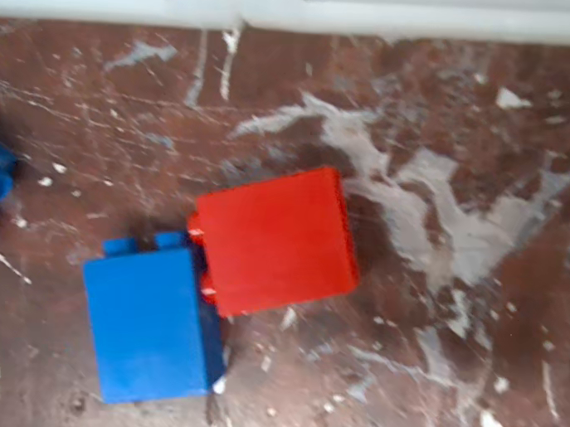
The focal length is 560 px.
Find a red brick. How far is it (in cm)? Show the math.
Pixel: (275, 241)
Endpoints: (205, 257), (350, 228)
Span in pixels = √((350 - 205)² + (257 - 228)²) = 148 px
Physical span ≈ 4.0 cm
Distance from the camera = focal length × physical span / span in pixels = 560 × 4.0 / 148 = 15.1 cm
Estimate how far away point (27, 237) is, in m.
0.174
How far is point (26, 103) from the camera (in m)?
0.170
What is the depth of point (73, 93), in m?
0.168
